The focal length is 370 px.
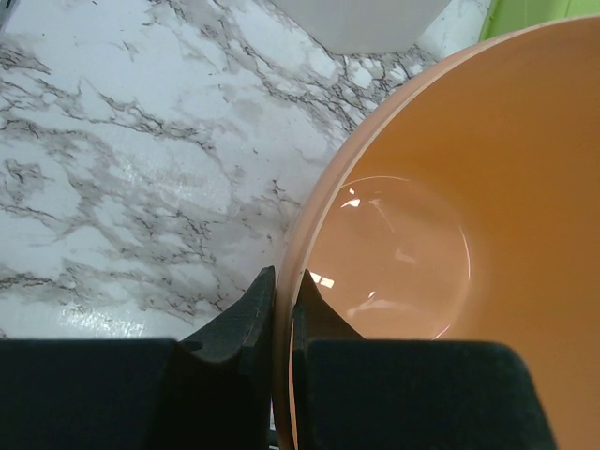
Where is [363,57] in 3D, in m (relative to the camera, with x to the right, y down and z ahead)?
(0.063, -0.180, 0.383)

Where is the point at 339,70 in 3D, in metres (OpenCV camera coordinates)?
(0.038, -0.162, 0.374)

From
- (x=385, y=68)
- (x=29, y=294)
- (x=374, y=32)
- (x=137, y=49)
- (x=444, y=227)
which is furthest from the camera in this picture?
(x=385, y=68)

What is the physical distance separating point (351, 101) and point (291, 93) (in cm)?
6.4

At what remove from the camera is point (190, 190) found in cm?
32.8

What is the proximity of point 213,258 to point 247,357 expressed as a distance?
27.8cm

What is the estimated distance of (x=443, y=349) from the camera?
0.033m

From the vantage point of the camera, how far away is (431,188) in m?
0.211

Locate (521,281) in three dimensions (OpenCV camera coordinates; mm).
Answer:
(127, 30, 211)

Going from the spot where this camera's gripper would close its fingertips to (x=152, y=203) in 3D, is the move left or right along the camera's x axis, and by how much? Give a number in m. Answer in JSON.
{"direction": "left", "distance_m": 0.124}

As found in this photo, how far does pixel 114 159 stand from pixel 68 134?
1.57 inches

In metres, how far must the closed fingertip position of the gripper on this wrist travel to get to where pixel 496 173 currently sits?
0.130

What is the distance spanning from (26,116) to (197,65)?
14.5 cm

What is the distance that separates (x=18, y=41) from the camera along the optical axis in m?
0.293

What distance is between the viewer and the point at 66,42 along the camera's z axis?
0.302m

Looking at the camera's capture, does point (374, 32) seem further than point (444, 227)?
Yes

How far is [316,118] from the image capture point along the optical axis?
36.5 cm

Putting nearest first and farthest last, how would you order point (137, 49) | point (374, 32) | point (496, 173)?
point (496, 173)
point (137, 49)
point (374, 32)

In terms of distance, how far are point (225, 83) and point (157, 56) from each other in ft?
0.203

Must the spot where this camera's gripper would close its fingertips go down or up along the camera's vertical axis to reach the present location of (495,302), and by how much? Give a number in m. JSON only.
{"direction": "down", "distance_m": 0.025}

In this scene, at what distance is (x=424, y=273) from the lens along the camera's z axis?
0.219 metres

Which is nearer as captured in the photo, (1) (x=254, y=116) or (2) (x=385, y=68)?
(1) (x=254, y=116)

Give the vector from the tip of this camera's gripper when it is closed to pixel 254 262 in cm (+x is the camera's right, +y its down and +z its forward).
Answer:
(-3.9, 1.1, 19.4)

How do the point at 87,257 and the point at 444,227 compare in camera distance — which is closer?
the point at 444,227

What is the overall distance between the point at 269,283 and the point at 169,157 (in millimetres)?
243

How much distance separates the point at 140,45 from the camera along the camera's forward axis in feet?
1.046

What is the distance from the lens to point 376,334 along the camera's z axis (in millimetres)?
216
